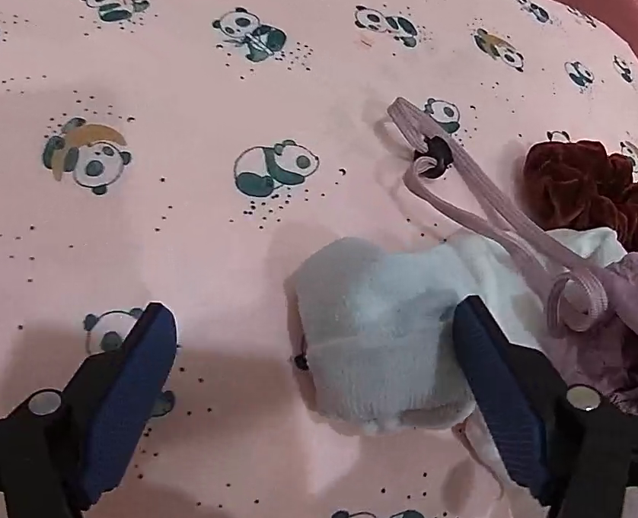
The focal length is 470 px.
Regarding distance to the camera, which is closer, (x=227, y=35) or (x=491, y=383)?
(x=491, y=383)

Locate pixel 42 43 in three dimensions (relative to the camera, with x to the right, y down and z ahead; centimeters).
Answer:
(-12.1, -8.8, 16.1)

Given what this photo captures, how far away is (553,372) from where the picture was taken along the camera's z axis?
0.09 m

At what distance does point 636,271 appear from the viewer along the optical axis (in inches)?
4.99

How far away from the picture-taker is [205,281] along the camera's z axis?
14.4 centimetres

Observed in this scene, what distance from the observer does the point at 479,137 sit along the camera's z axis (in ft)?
0.66

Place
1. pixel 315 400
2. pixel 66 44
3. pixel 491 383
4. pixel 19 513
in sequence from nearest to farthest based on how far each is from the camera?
pixel 19 513, pixel 491 383, pixel 315 400, pixel 66 44

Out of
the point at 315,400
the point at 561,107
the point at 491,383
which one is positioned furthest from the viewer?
the point at 561,107

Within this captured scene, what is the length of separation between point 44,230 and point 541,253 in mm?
175

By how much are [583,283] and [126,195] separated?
15.1cm

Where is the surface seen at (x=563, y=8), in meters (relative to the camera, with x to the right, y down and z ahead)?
(0.199, -0.192, 0.299)

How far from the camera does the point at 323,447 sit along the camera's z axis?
135 millimetres

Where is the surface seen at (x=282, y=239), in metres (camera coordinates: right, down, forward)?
(-0.012, -0.007, 0.157)

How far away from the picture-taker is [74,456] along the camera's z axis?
2.64 inches

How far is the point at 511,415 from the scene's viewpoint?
0.08 m

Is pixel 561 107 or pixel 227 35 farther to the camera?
pixel 561 107

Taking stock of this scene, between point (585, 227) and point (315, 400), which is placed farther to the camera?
point (585, 227)

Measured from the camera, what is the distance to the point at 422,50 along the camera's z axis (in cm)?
21.4

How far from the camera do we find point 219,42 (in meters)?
0.18

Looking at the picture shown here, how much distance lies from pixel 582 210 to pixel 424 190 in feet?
0.22

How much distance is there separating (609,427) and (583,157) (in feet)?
0.49

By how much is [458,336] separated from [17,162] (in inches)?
6.07

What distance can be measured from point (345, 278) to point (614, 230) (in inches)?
4.88
